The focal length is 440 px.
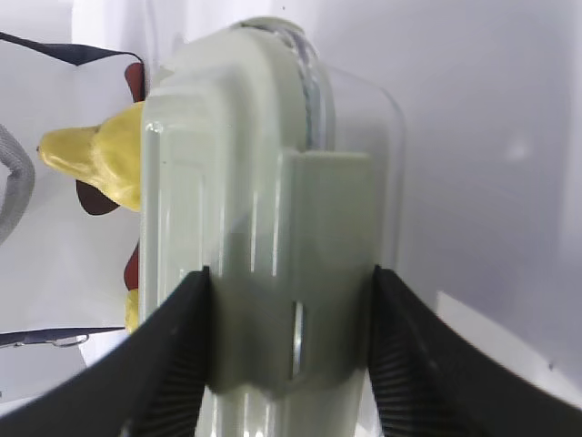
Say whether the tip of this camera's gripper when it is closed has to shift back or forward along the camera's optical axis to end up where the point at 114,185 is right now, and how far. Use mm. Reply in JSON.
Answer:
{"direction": "forward", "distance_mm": 135}

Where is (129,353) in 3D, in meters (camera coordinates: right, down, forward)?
(-0.028, 0.026, 0.078)

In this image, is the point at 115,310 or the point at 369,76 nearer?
the point at 369,76

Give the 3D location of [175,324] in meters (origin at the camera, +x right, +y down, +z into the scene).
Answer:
(-0.023, 0.024, 0.087)

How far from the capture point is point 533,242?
0.350 ft

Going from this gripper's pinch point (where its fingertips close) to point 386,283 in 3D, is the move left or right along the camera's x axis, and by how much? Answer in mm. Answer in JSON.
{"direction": "right", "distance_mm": 23}

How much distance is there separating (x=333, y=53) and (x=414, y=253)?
8.1cm

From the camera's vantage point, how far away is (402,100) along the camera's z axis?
0.457ft

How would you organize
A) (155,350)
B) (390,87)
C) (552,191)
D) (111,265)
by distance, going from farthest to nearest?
(111,265) → (390,87) → (552,191) → (155,350)

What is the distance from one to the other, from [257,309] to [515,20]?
91mm

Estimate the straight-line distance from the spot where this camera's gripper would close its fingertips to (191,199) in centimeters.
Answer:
3.7

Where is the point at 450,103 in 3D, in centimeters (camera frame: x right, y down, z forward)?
(4.4, -2.7, 12.4)

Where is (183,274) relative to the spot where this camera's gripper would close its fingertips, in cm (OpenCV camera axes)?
(-3.0, -0.5, 0.6)

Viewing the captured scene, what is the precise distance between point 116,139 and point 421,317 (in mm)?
210

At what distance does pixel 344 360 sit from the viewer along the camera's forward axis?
3.94 inches

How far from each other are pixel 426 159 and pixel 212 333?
7.8 cm

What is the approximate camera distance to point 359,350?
0.105m

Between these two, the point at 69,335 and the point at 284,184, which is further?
the point at 69,335

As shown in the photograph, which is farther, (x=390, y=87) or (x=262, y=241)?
(x=390, y=87)

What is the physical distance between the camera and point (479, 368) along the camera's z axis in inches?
2.87

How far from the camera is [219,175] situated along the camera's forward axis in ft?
0.338

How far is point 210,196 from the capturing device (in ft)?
0.357

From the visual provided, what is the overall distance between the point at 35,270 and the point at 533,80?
1.087ft

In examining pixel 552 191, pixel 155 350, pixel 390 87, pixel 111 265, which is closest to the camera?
pixel 155 350

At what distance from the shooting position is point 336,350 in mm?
98

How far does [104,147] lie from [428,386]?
22.7 cm

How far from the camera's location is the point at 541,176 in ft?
0.343
